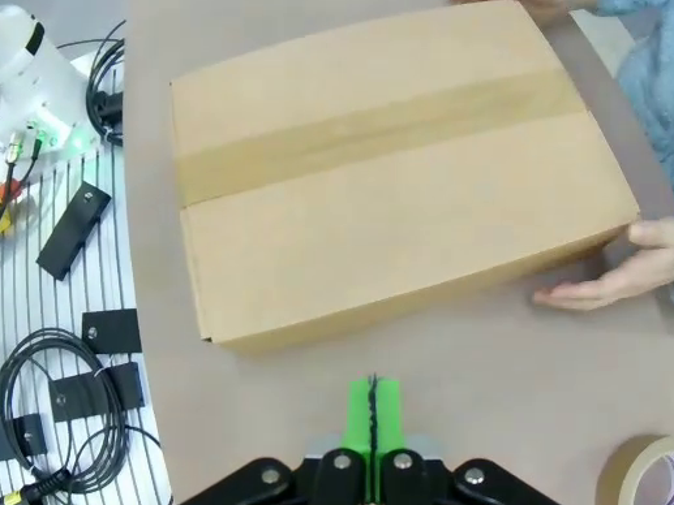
The z-distance from the camera to the surface at (98, 281) is 0.641 metres.
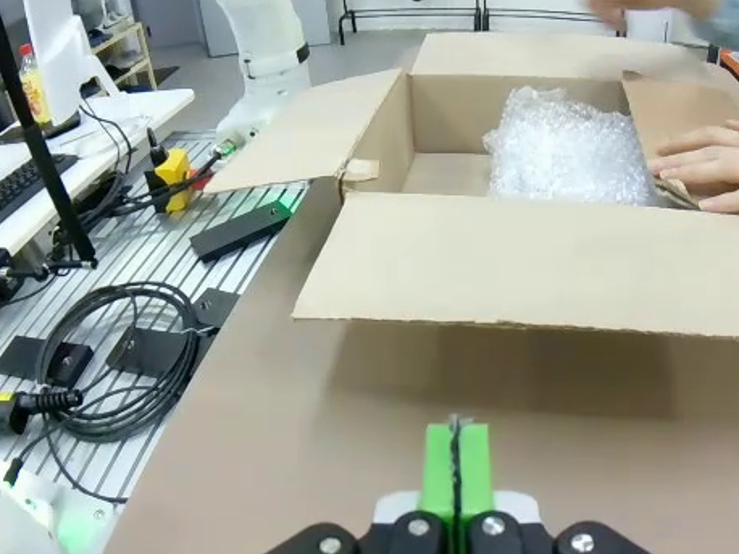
The z-distance from the camera to the surface at (525, 15) is 3.278 metres.
